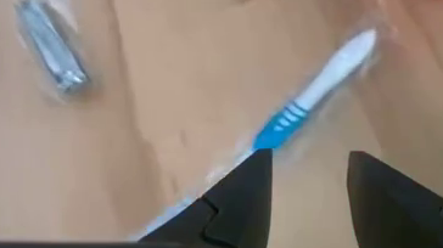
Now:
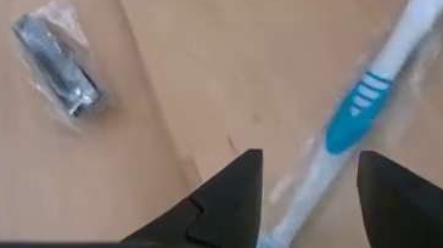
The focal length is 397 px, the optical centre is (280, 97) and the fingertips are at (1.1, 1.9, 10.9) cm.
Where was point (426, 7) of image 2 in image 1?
[343, 64]
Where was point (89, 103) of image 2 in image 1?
[79, 84]
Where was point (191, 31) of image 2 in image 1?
[168, 42]
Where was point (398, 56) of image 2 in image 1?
[316, 95]
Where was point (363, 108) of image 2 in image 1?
[284, 126]
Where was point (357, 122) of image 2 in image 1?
[278, 135]
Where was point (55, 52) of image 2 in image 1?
[52, 34]
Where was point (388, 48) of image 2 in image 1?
[311, 87]
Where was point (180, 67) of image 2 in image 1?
[155, 69]
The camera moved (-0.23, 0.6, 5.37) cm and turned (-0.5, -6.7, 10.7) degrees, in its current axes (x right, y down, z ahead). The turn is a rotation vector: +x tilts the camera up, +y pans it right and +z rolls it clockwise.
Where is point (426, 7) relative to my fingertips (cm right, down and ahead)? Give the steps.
Same point in image 1: (343, 64)
Lens distortion: small
Without the rotation = (343, 64) rotated by (0.5, 6.7, -10.7) degrees = (384, 44)
Disparity in x = 384 − 426 = -42 px
Pixels from centre = 384 − 280 = 104 px
Depth = (focal length × move right − pixels from centre × move ahead) / disparity = (397 × (-0.23) − 104 × 5.37) / (-42) = (-91.31 − 558.48) / (-42) = -649.79 / (-42) = 15.5 cm
Right of the camera = (x − centre x) × depth / focal length = (426 − 280) × 15.5 / 397 = 5.7 cm
Down from the camera = (y − centre y) × depth / focal length = (7 − 97) × 15.5 / 397 = -3.5 cm
Offset = (right, down, depth) − fingertips = (5.7, -3.5, 15.5) − (1.1, 1.9, 10.9) = (4.6, -5.4, 4.6) cm
Is that point where the fingertips would close? no
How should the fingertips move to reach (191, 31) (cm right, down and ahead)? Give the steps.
Same point in image 1: (168, 42)
Lens distortion: small
Without the rotation = (168, 42) rotated by (0.5, 6.7, -10.7) degrees = (208, 57)
Disparity in y = 57 − 31 = 26 px
Pixels from centre = 57 − 97 = -40 px
Depth = (focal length × move down − pixels from centre × move ahead) / disparity = (397 × 0.6 − (-40) × 5.37) / 26 = (238.2 − (-214.8)) / 26 = 453 / 26 = 17.4 cm
Right of the camera = (x − centre x) × depth / focal length = (191 − 280) × 17.4 / 397 = -3.9 cm
Down from the camera = (y − centre y) × depth / focal length = (31 − 97) × 17.4 / 397 = -2.9 cm
Offset = (right, down, depth) − fingertips = (-3.9, -2.9, 17.4) − (1.1, 1.9, 10.9) = (-5.0, -4.8, 6.5) cm
Is that point where the fingertips would close? no
